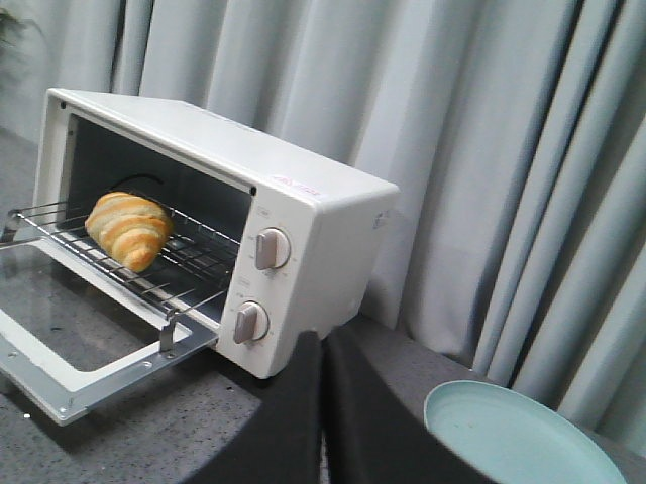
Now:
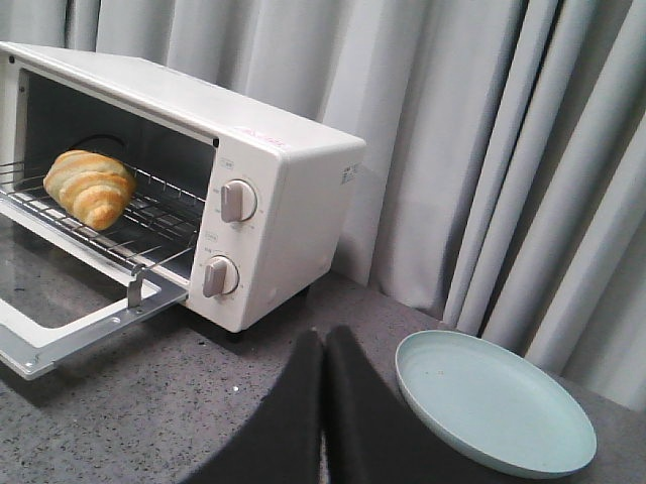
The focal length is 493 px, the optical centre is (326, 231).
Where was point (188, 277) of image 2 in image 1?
[218, 320]
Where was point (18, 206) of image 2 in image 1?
[60, 246]
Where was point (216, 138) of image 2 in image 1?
[253, 187]
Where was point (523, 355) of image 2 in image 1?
[558, 409]
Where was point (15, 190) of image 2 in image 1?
[58, 230]
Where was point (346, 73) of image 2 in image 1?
[380, 117]
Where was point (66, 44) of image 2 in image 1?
[111, 85]
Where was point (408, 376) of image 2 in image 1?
[437, 427]
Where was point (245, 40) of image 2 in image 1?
[282, 84]
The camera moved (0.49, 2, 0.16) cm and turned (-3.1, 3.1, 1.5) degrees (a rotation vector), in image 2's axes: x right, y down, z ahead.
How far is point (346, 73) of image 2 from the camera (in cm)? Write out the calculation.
Match in image 1: (380, 117)
Lens distortion: small
Corrected for the turn = (380, 117) rotated by (3.1, -3.1, -1.5) degrees = (350, 88)
Parallax in y = 88 − 73 = 15 px
Pixels from centre = 88 − 231 = -143 px
Depth = (focal length × move down − pixels from centre × move ahead) / parallax = (493 × 2 − (-143) × 0.16) / 15 = (986 − (-22.88)) / 15 = 1008.88 / 15 = 67.3 cm
